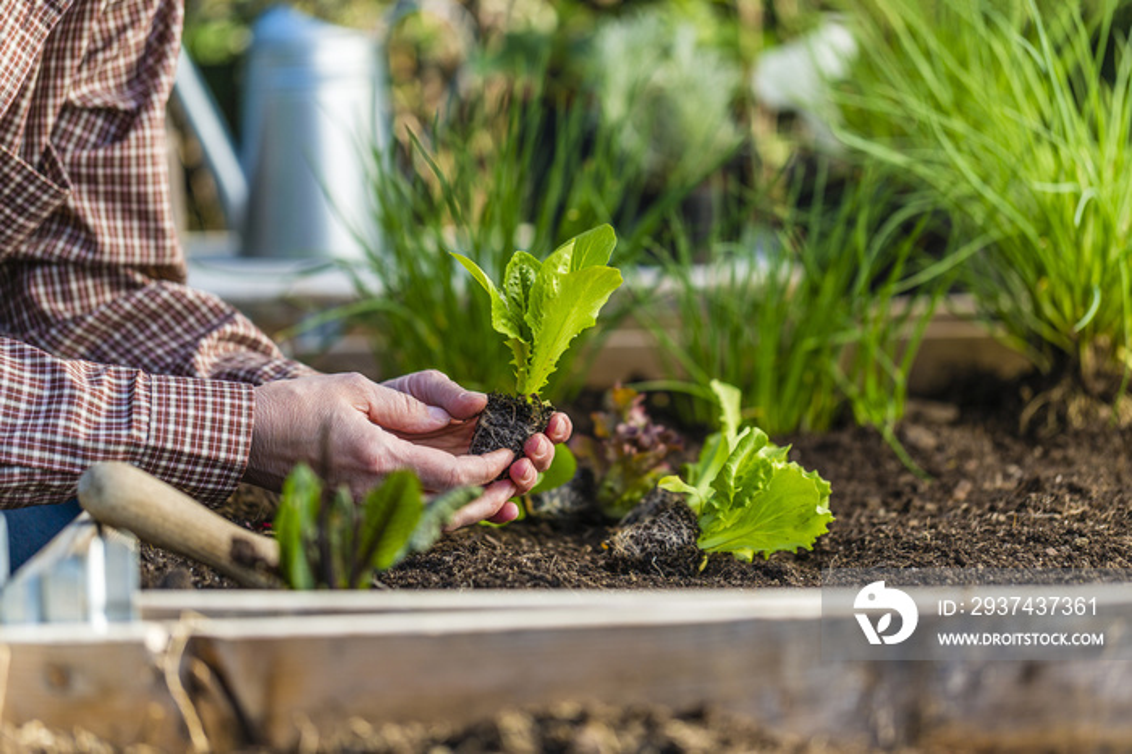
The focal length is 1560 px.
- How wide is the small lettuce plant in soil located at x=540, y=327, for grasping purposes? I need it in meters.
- Approximately 0.081m
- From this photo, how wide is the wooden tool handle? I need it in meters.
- Approximately 0.028m
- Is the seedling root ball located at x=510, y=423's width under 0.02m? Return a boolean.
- False
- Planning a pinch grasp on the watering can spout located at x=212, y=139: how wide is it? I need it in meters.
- Approximately 0.033m
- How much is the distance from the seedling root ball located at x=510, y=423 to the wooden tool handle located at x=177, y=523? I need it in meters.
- Approximately 0.219m
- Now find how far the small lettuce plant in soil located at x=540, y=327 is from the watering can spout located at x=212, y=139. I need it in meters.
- Approximately 0.890m
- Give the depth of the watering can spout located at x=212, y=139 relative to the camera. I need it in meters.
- Approximately 1.645m
